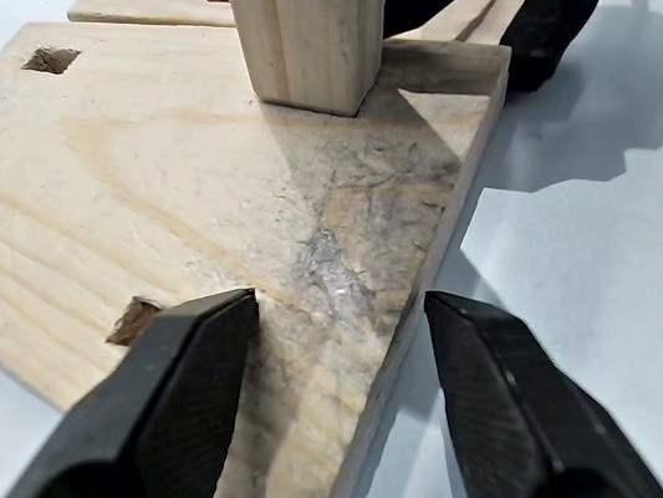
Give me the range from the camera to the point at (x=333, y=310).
9 cm.
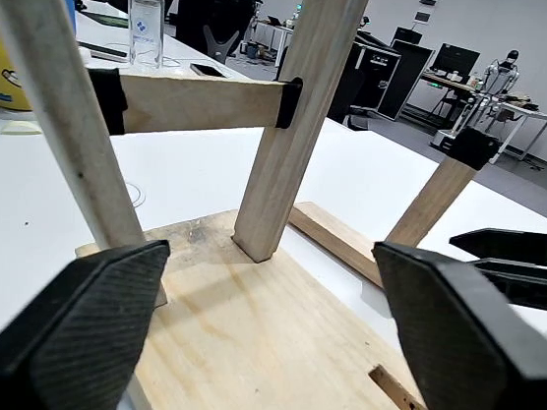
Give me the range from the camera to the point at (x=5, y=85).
38 cm.
